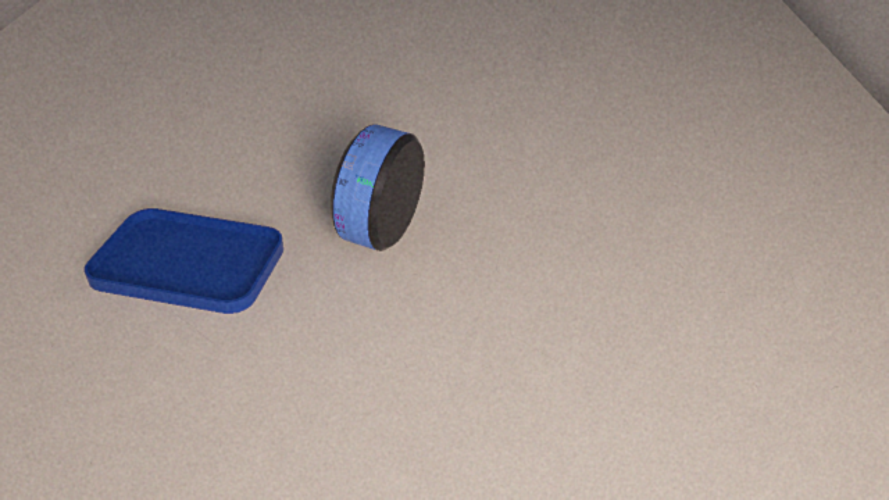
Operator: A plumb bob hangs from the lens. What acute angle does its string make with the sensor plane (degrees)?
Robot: 40 degrees
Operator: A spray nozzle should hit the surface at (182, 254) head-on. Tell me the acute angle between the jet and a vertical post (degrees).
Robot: 0 degrees
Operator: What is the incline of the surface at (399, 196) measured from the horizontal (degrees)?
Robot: 90 degrees
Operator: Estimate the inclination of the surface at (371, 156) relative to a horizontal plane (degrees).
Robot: 26 degrees
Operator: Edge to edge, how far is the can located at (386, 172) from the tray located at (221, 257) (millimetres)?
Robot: 40 mm
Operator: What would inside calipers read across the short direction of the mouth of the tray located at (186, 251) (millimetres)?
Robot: 76 mm
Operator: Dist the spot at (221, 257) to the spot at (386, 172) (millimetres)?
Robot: 136 mm
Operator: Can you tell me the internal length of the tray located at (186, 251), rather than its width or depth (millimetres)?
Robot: 112 mm
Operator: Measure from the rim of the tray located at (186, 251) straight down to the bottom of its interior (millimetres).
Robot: 8 mm
